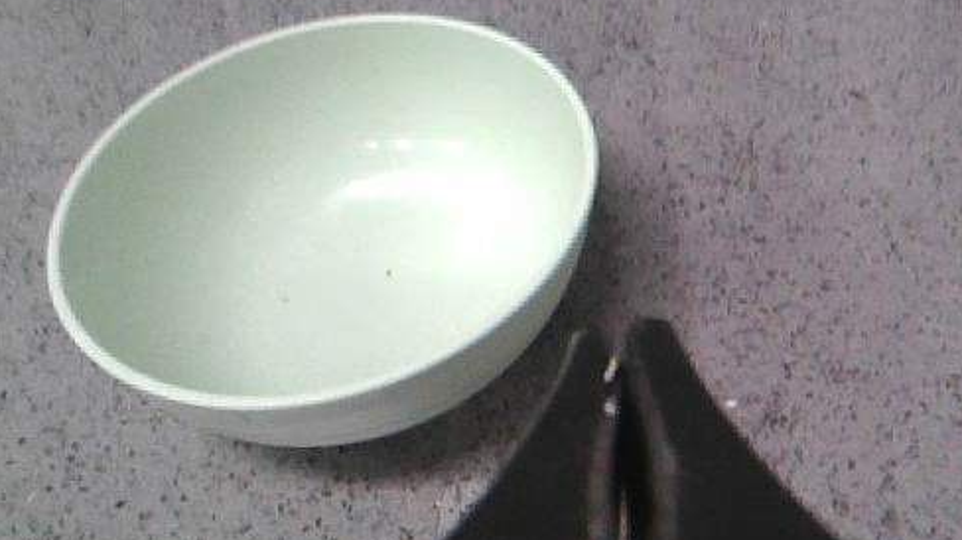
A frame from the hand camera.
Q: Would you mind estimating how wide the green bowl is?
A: 130 millimetres
